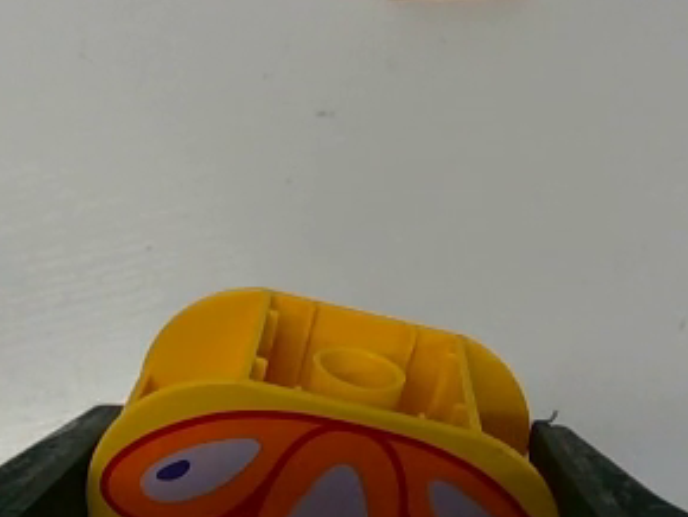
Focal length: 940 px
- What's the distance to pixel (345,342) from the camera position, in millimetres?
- 139 mm.
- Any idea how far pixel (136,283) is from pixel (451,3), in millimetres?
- 185 mm.
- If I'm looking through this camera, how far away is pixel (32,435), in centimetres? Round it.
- 37 cm.
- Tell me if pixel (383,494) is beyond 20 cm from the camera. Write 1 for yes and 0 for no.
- 0
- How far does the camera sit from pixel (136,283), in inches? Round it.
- 15 in.
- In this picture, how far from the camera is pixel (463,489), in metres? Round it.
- 0.12 m.
